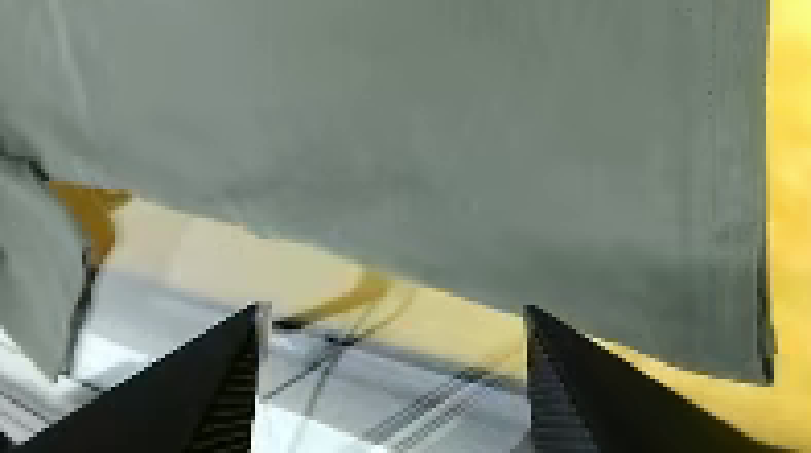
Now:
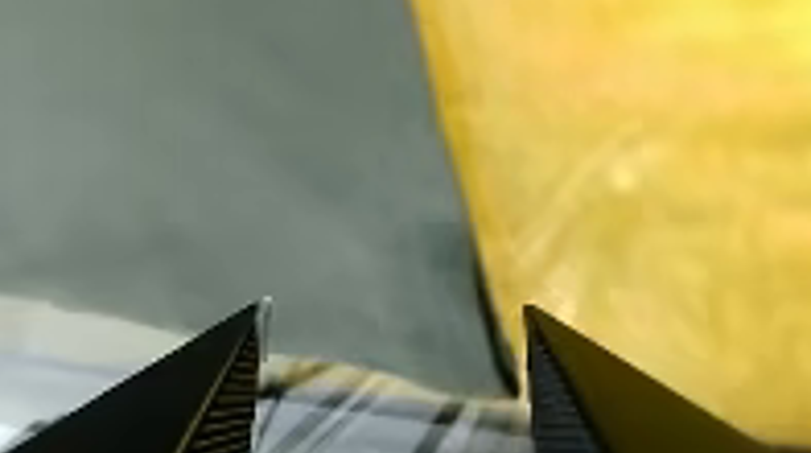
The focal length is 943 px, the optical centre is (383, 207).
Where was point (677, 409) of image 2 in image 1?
on the gripper
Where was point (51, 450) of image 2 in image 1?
on the gripper
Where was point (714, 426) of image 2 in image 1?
on the gripper
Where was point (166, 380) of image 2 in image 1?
on the gripper
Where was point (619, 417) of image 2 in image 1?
on the gripper
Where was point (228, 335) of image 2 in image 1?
on the gripper
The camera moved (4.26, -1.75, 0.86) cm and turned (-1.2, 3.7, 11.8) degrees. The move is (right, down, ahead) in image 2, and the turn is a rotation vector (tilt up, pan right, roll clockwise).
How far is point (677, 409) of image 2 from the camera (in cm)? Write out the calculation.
In image 1: it moves with the camera, so can't triangulate
Depth by eye ≈ 14.7 cm
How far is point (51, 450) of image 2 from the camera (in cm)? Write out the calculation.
In image 1: it moves with the camera, so can't triangulate
Depth by eye ≈ 13.1 cm
